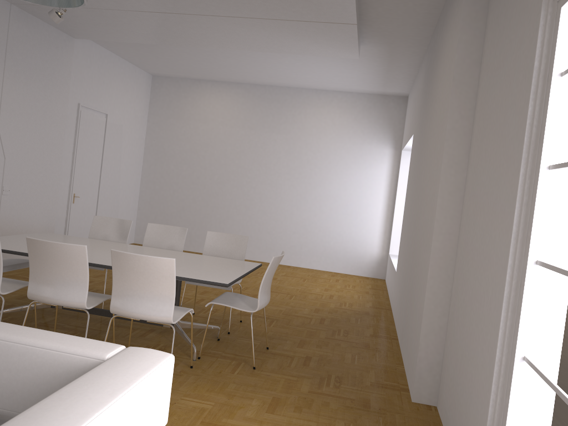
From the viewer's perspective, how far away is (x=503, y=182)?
2593 mm

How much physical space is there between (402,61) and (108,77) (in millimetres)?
4989

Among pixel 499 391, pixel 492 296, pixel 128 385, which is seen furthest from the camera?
pixel 492 296

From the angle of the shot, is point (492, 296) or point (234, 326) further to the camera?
point (234, 326)

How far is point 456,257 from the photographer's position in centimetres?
362

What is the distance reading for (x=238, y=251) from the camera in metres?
5.31

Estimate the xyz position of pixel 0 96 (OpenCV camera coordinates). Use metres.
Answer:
(-3.44, -1.28, 5.97)

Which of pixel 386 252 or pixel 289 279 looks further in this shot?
pixel 386 252

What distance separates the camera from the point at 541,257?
206 centimetres

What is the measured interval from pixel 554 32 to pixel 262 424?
2.67 meters

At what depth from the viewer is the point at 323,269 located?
960 centimetres

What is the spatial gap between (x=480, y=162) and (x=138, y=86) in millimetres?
7898

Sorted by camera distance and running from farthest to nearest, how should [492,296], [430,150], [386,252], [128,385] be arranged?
[386,252]
[430,150]
[492,296]
[128,385]

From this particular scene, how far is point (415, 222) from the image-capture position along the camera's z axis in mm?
5056

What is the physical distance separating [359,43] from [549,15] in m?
4.13

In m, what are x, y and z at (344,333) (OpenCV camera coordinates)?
(0.66, 1.43, 5.35)

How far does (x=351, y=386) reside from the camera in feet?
12.7

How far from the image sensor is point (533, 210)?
210 centimetres

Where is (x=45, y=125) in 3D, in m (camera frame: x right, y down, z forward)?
(-3.31, -1.08, 6.84)

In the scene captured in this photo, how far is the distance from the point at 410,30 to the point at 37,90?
4.88 meters

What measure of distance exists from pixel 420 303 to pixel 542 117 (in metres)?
2.13

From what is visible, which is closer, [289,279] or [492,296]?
[492,296]

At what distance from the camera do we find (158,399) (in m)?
1.64
